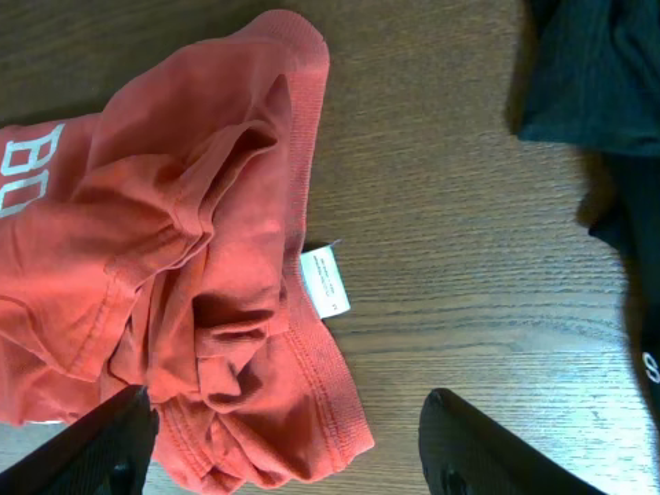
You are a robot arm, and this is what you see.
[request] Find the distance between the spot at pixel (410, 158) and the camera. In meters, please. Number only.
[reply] 0.202
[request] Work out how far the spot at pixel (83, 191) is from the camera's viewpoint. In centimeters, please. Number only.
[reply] 19.1
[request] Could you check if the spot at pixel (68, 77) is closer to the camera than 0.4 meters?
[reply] yes
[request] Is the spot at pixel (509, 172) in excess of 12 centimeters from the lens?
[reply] yes
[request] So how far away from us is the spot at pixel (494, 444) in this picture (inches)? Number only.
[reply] 2.7
